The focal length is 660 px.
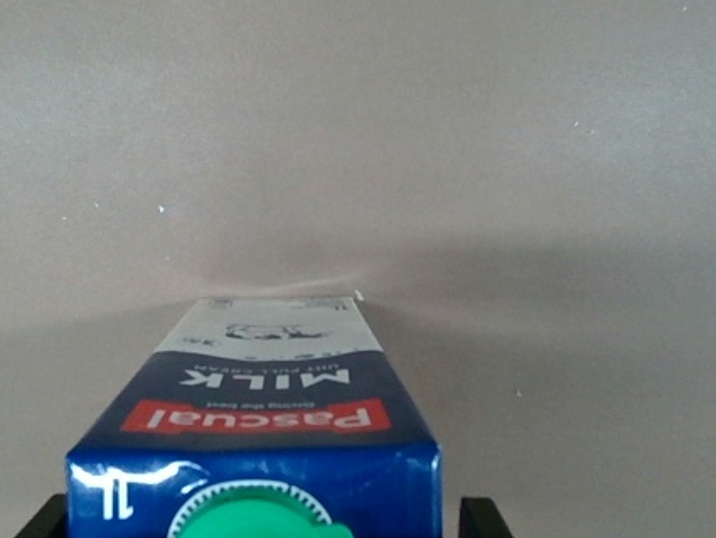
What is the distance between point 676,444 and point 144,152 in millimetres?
304

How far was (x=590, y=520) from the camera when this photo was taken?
1.129 feet

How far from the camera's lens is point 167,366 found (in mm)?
182

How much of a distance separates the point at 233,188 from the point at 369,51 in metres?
0.089

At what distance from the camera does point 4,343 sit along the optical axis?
300 millimetres

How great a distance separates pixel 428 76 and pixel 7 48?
19.2 centimetres

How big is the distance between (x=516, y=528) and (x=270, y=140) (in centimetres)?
23.3

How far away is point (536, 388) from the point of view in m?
0.332

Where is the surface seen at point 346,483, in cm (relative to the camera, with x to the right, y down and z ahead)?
(-0.2, 4.0, 12.0)

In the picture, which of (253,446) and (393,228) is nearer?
(253,446)

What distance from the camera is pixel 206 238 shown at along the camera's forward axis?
305 millimetres

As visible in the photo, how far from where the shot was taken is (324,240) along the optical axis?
0.312 metres

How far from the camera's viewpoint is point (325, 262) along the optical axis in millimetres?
313

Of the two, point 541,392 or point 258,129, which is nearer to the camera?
point 258,129

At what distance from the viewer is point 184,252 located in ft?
1.001

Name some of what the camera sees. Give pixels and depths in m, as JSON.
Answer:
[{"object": "milk", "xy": [256, 442], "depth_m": 0.126}]

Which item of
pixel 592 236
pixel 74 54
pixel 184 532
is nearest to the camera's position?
pixel 184 532

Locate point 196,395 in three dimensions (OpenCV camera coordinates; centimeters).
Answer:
(-4.0, 3.1, 15.6)
